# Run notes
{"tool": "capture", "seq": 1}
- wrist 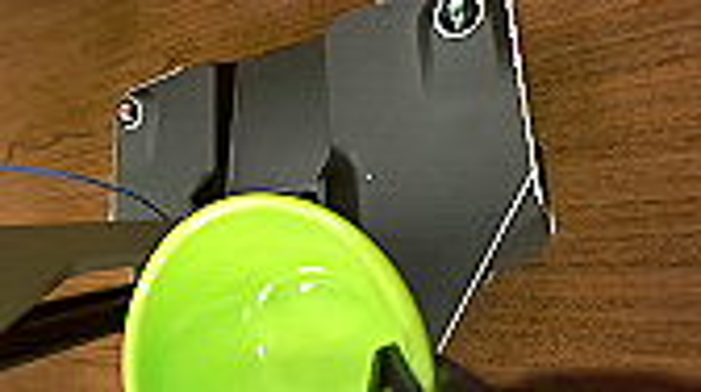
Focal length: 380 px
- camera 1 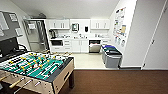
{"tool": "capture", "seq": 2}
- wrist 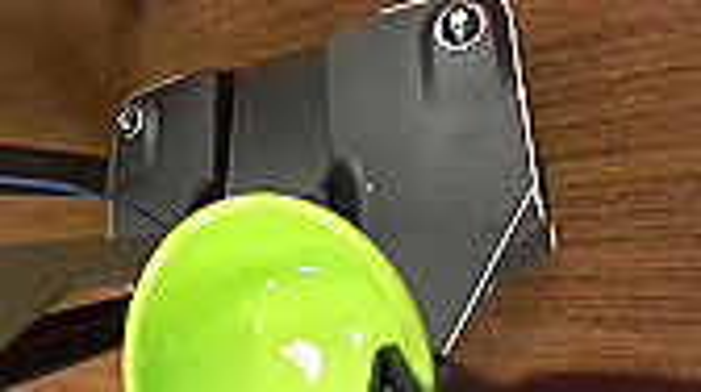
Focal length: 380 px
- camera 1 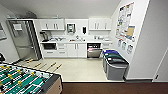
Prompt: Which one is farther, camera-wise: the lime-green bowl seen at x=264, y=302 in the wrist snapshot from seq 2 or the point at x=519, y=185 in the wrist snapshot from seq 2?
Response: the point at x=519, y=185 in the wrist snapshot from seq 2

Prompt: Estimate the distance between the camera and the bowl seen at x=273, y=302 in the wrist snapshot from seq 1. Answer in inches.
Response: 6.5 inches

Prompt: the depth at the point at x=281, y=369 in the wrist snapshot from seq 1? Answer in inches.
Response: 6.4 inches

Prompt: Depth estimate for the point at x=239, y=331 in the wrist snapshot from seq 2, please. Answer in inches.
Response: 6.5 inches

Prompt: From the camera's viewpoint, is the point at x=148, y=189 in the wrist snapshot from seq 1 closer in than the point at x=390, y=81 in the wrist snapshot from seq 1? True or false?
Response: false

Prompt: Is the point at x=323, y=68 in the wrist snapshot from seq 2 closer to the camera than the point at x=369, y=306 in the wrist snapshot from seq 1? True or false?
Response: false

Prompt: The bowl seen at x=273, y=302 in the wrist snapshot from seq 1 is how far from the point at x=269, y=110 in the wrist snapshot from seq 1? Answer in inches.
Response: 18.0 inches

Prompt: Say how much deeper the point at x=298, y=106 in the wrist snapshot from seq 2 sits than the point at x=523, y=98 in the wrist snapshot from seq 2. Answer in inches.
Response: 6.1 inches

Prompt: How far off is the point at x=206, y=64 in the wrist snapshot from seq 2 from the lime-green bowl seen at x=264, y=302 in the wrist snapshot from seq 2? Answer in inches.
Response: 33.0 inches

